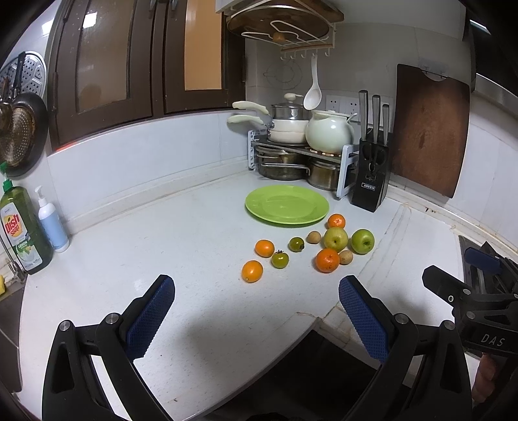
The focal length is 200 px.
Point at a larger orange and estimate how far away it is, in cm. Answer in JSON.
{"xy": [328, 259], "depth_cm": 31.1}
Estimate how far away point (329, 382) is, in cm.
18.6
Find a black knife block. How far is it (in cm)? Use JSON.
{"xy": [371, 186], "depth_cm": 48.9}
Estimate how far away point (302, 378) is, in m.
0.196
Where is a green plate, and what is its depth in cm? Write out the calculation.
Position in the image: (279, 203)
Edges: (245, 203), (328, 205)
Apparent size = √((328 − 245)² + (205 − 203)²) = 83 px
Actual size ≈ 22.1 cm
Distance from the camera = focal length × actual size / apparent size = 200 × 22.1 / 83 = 53.3 cm
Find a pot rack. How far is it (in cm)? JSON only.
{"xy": [292, 50], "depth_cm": 54.6}
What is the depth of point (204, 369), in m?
0.182
